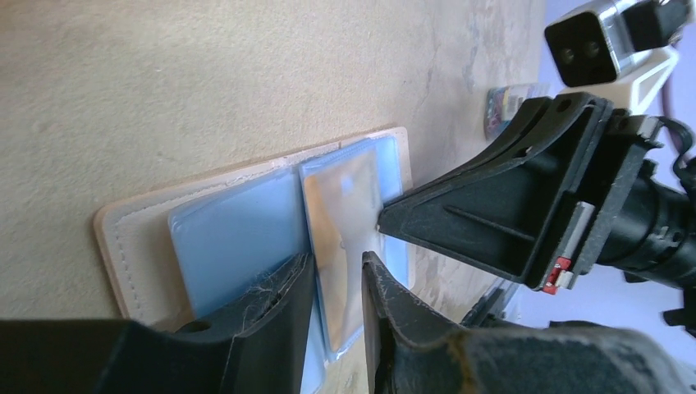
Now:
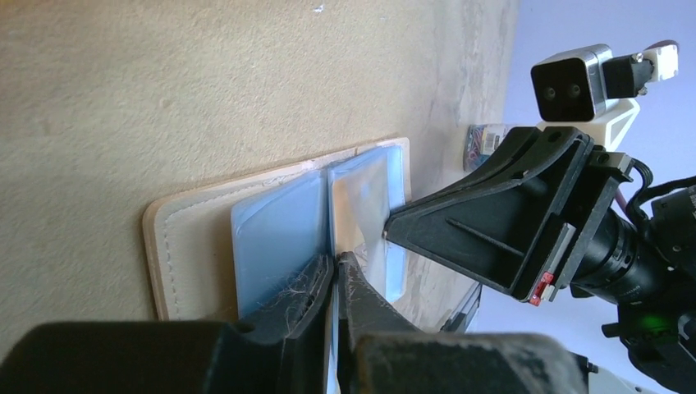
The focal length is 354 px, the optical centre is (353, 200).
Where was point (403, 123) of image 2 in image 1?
[389, 101]
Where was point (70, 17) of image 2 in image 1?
out of view
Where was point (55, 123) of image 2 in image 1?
out of view
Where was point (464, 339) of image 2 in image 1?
on the gripper
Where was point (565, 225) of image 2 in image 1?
[579, 204]
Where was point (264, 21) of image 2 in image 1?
[165, 19]
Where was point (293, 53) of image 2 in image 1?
[214, 48]
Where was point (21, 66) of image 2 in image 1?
out of view
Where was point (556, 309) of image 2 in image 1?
[611, 278]
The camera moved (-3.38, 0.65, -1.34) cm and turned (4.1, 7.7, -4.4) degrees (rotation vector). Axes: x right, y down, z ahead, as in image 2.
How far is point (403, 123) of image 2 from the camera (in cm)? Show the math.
In image 1: (389, 101)
Lens distortion: small
Without the rotation = (389, 101) rotated by (-4.1, -7.7, 4.4) degrees = (347, 129)
Parallax in x = 347 - 403 = -56 px
Pixels from centre = 347 - 353 = -6 px
Depth = (focal length × move right - pixels from centre × move ahead) / parallax = (354 × (-3.38) - (-6) × (-1.34)) / (-56) = (-1196.52 - 8.04) / (-56) = -1204.56 / (-56) = 21.5 cm
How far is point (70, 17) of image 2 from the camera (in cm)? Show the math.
In image 1: out of view, so can't triangulate
Depth by eye ≈ 6.4 cm
